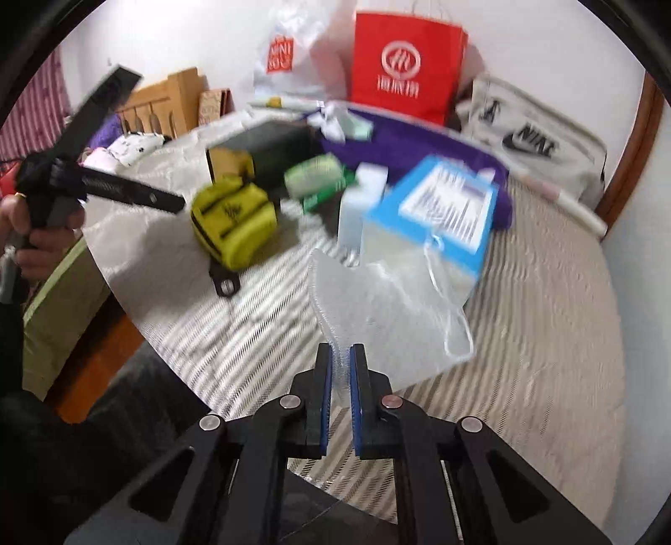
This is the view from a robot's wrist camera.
pixel (523, 156) depth value = 35.7 centimeters
viewer distance to pixel (435, 221) = 18.2 centimeters
range pixel (206, 369) to pixel (523, 156) = 57.7 centimeters
pixel (308, 134) camera distance = 28.8 centimeters
